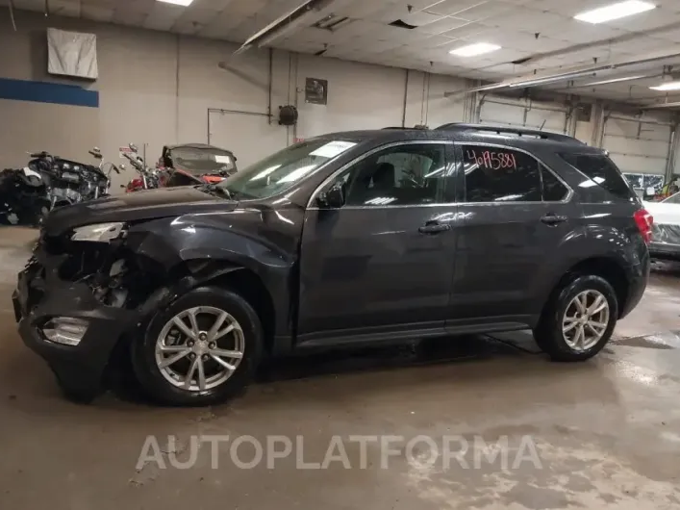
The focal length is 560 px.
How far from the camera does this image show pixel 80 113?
1125cm

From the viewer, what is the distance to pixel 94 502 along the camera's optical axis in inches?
87.2

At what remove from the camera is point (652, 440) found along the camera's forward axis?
3.10 metres

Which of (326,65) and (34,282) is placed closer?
(34,282)

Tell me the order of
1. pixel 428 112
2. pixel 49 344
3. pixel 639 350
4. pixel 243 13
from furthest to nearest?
pixel 428 112 → pixel 243 13 → pixel 639 350 → pixel 49 344

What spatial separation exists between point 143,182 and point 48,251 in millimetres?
5645

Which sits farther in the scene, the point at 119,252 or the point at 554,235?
the point at 554,235

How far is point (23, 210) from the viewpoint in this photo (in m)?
9.52

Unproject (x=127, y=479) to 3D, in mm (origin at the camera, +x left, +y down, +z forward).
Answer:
(903, 954, 2380)

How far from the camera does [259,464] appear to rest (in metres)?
2.59

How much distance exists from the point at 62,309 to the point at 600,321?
143 inches

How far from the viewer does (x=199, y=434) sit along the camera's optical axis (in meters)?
2.78

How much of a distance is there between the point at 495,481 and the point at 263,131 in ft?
38.1

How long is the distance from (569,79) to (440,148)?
11.0 m

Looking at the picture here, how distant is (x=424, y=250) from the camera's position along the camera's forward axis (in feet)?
11.4

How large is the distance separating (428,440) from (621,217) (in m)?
2.36

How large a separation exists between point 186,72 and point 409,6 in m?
5.48

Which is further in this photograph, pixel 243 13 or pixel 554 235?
pixel 243 13

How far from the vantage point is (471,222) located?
11.8 feet

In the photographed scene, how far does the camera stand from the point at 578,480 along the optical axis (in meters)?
2.62

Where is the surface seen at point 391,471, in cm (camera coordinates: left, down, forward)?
(-24, 100, 261)

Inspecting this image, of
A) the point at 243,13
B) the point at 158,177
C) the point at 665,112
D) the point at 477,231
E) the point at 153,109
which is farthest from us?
the point at 665,112

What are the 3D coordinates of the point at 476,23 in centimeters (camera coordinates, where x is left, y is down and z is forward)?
(-237, -402, 973)
